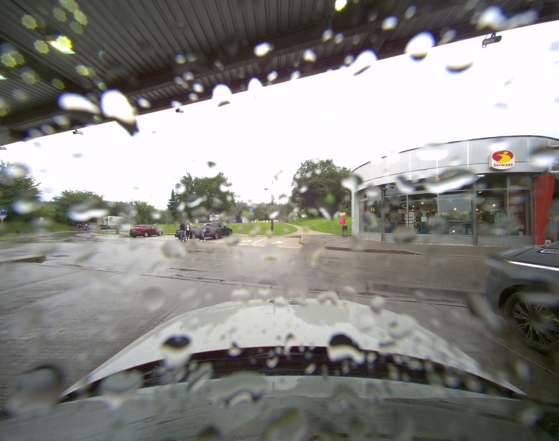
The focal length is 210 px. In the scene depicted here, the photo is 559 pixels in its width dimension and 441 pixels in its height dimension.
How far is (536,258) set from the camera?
2.43m

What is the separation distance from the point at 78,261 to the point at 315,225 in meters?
24.4

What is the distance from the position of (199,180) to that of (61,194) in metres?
39.5

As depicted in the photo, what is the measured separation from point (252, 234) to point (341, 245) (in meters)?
14.9

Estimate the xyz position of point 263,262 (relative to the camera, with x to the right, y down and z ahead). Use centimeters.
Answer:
(-77, 161, 791)

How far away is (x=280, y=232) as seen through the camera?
2433 centimetres

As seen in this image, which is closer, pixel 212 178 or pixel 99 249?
pixel 99 249

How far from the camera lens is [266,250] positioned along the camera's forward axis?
1124 cm

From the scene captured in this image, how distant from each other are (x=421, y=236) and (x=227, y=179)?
50658 mm

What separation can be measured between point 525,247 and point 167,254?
11.8m

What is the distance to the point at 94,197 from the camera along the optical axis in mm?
60591

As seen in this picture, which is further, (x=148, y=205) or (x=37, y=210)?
(x=148, y=205)

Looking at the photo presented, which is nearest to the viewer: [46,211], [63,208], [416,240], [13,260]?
[13,260]

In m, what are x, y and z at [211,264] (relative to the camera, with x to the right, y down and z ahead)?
(-2.69, 1.65, 7.81)

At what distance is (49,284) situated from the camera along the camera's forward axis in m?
5.25

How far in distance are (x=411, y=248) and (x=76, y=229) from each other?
6964cm

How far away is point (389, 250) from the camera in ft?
31.6

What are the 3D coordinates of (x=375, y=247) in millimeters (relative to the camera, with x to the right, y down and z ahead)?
(4531, 1382, 10312)

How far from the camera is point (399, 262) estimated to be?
7.43 m

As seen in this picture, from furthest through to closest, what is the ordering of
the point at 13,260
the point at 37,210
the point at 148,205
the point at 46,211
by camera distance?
the point at 148,205 → the point at 46,211 → the point at 37,210 → the point at 13,260

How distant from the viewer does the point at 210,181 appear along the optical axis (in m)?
55.1

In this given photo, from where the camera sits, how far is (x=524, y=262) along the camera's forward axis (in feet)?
8.28

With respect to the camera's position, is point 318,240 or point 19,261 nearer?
point 19,261
